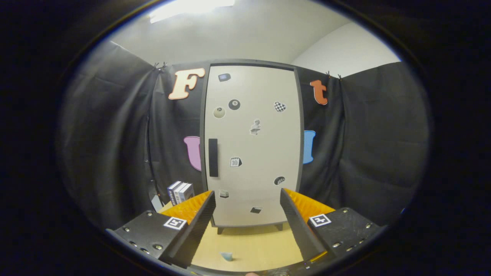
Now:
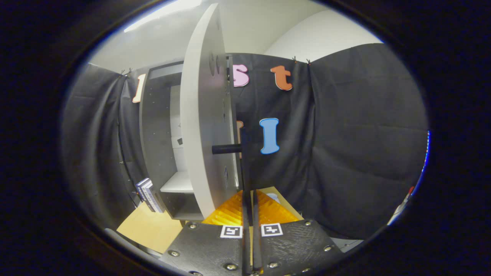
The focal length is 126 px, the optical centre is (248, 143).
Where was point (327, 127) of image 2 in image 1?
[355, 141]
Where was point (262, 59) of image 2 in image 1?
[301, 72]
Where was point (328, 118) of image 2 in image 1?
[356, 133]
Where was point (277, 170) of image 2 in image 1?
[308, 178]
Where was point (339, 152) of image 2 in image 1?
[363, 164]
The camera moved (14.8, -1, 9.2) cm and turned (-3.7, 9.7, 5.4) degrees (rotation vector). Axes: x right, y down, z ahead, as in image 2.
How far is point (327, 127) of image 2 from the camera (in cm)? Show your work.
In image 1: (355, 141)
Lens distortion: too large to triangulate
Depth by eye ~ 88.8 cm
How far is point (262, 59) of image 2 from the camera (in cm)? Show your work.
In image 1: (301, 72)
Lens distortion: too large to triangulate
Depth by eye ~ 85.6 cm
